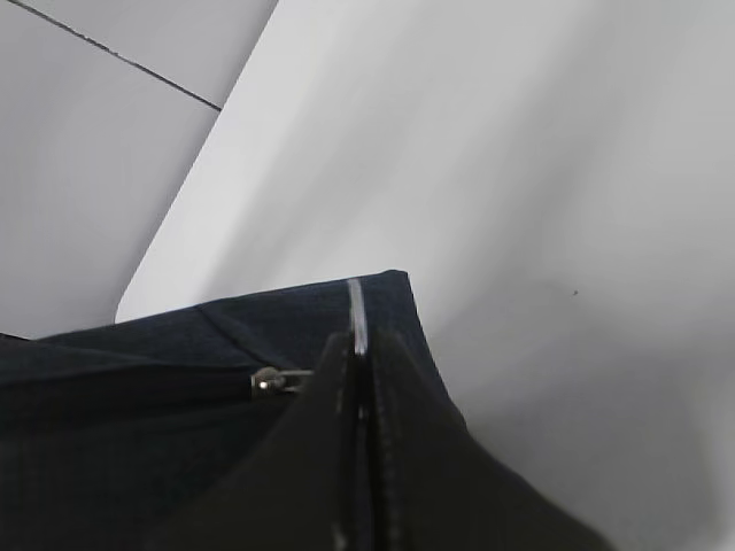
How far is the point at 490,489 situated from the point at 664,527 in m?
0.162

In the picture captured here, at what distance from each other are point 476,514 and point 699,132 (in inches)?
8.54

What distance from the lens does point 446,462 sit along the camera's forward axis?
0.073 metres

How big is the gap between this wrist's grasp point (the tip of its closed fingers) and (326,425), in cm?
4.0

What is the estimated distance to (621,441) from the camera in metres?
0.209

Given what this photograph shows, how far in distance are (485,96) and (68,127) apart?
0.564 metres

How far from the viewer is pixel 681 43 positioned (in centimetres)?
24.4

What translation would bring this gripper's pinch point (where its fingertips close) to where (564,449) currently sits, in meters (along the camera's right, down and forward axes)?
(0.078, 0.052, 0.103)

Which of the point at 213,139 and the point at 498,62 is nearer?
the point at 498,62

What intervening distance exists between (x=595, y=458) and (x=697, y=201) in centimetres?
10.5

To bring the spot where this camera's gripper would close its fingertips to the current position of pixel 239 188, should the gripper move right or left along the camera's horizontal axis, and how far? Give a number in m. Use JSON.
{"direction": "left", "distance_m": 0.131}

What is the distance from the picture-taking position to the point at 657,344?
21.1cm

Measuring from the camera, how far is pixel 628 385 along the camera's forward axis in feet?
0.701

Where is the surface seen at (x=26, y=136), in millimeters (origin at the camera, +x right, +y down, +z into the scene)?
(-406, -140, 672)

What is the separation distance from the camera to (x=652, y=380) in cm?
20.8

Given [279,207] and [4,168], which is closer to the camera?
[279,207]

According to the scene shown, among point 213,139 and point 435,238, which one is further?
point 213,139

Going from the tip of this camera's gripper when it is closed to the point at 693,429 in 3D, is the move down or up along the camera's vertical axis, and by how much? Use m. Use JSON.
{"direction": "down", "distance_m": 0.034}

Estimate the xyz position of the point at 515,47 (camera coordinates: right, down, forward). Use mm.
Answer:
(83, -118, 323)

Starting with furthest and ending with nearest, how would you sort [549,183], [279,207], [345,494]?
[279,207] > [549,183] > [345,494]

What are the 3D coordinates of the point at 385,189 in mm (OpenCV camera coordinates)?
(10, -43, 375)

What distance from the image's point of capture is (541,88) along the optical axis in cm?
29.7

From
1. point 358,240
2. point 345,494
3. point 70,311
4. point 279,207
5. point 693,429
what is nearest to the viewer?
point 345,494

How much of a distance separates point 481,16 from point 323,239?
0.183 meters

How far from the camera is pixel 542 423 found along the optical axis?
235 millimetres

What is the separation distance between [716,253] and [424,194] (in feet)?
0.553

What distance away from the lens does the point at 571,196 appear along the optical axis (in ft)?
0.856
